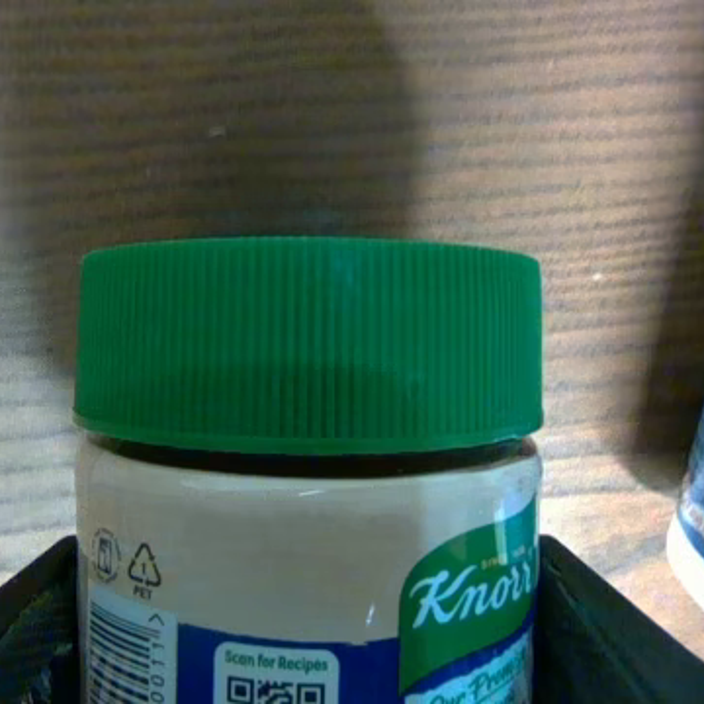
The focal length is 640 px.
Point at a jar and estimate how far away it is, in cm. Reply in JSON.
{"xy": [309, 403], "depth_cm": 6.5}
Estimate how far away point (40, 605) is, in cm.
7.1
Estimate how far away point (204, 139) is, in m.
0.119
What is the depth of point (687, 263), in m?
0.141
